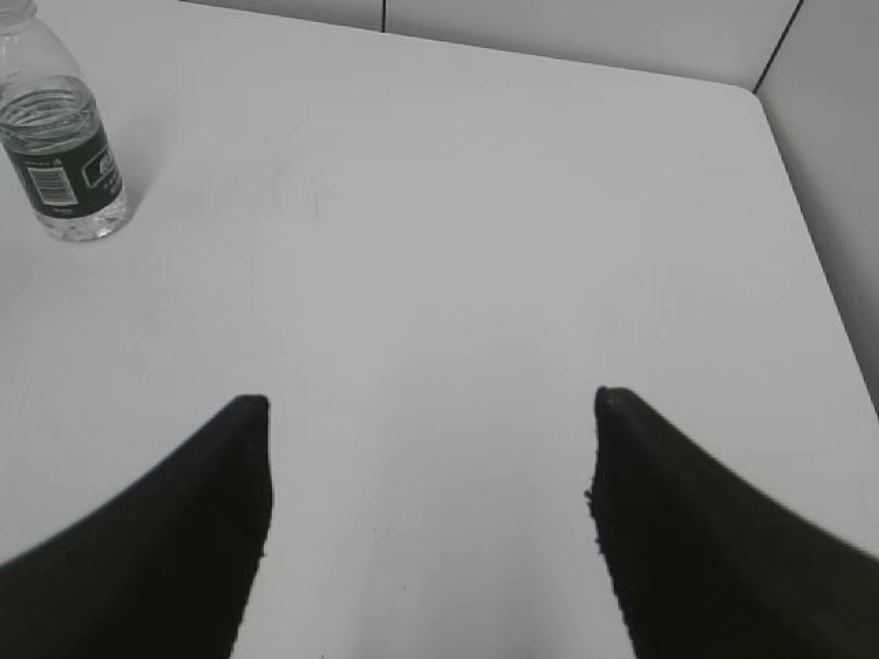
- What is the remaining forward travel for the fingers to reach the bottle?
- Around 30.8 cm.
- how far is the bottle off the gripper centerline, left or right?
- Left by 21.8 cm.
